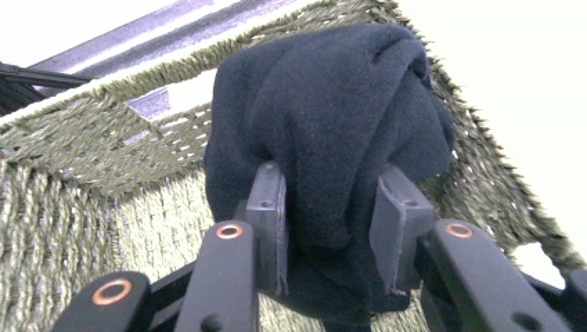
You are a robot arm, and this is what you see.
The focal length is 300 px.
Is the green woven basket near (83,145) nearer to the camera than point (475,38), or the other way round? Looks like the green woven basket near (83,145).
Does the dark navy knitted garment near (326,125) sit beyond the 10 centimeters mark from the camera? No.
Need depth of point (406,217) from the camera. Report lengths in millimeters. The depth is 72 millimeters.
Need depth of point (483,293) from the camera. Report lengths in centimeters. Maybe 5.2 centimeters.
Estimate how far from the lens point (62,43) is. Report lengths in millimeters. That's 1202 millimeters.
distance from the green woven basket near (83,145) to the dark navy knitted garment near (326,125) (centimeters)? ~19.1 centimeters
